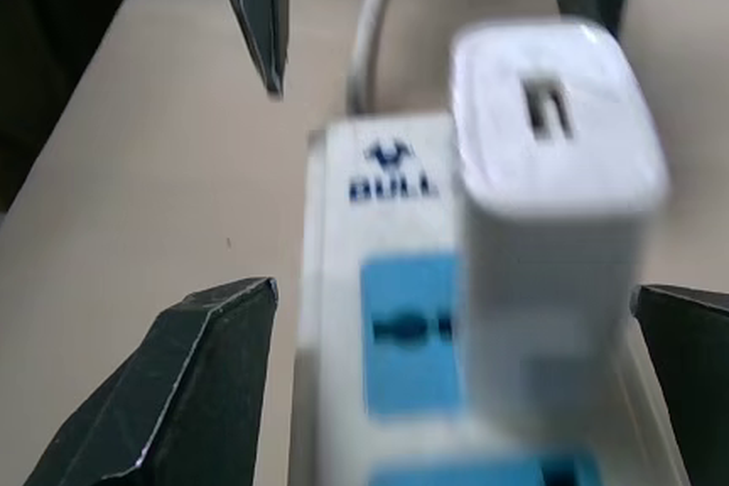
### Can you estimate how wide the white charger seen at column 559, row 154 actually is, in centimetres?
2.3 centimetres

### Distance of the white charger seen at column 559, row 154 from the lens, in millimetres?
80 millimetres

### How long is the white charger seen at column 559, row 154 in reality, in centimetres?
5.9 centimetres

